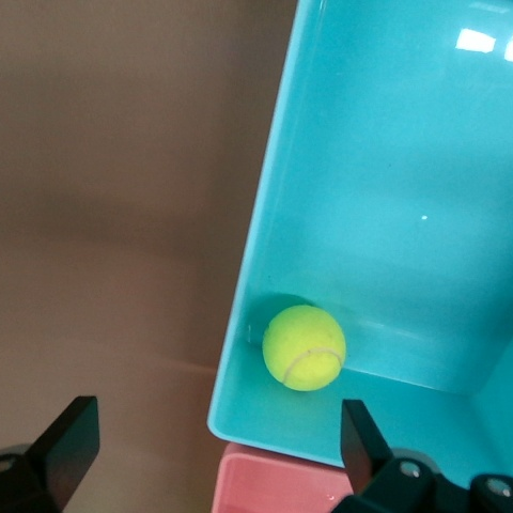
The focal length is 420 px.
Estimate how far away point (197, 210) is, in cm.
32.6
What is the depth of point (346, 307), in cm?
34.7
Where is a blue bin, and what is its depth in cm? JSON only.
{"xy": [419, 214], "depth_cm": 30.5}
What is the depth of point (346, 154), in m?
0.29
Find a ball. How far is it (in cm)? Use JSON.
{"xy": [304, 348], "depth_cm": 29.9}
